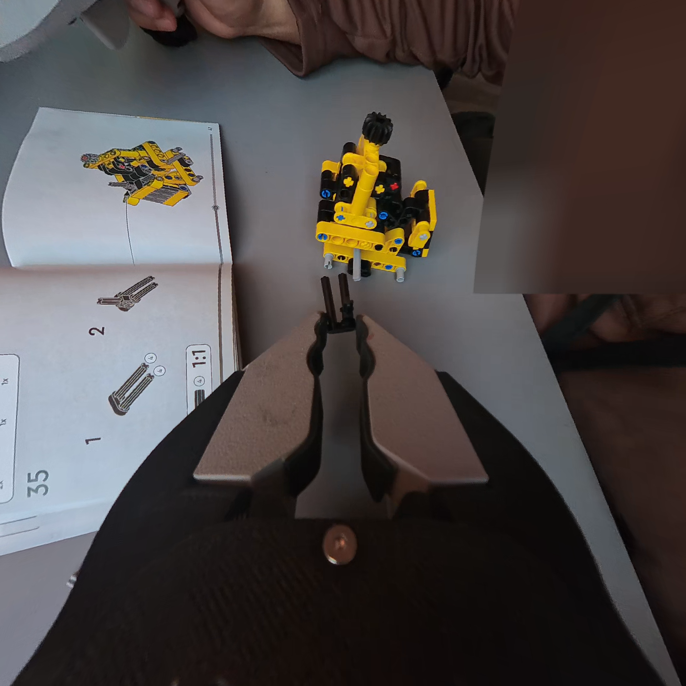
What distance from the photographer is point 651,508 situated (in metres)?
0.153

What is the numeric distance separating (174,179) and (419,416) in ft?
0.624

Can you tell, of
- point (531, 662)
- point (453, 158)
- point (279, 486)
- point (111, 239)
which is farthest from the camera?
point (453, 158)

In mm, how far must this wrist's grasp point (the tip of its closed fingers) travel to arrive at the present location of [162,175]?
136

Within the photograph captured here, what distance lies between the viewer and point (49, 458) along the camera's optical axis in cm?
11.0

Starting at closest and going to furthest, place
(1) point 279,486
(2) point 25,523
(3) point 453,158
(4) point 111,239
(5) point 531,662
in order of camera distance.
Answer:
(5) point 531,662 < (1) point 279,486 < (2) point 25,523 < (4) point 111,239 < (3) point 453,158

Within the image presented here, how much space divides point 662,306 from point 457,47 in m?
0.293

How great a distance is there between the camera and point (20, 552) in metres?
0.108

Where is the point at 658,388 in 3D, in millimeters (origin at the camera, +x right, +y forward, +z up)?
(189, 172, -27)

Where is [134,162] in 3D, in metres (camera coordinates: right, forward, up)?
(-0.122, 0.169, 0.106)

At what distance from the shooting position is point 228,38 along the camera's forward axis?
0.784 ft

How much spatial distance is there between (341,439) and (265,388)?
7.5 centimetres

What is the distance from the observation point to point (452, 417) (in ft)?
0.258

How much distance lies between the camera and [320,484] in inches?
5.52

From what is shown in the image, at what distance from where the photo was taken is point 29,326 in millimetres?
116

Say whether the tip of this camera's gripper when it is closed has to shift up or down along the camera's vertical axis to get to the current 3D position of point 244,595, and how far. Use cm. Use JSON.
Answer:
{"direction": "down", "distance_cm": 5.4}

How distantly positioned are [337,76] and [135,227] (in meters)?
0.227

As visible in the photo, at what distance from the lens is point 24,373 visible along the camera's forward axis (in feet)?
0.368

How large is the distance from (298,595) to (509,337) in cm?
20.0

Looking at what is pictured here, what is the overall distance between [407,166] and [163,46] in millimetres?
207

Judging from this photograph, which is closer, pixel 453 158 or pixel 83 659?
pixel 83 659

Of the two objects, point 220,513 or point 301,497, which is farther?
point 301,497

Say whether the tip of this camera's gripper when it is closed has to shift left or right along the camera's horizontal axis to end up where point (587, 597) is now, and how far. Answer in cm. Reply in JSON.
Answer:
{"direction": "right", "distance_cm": 4.0}

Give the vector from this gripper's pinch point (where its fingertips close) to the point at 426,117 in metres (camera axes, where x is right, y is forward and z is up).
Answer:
(0.077, 0.111, 0.191)

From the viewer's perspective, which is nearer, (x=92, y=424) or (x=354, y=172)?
(x=92, y=424)

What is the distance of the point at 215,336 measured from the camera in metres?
0.136

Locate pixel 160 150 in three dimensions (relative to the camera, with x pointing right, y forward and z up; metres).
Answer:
(-0.113, 0.179, 0.120)
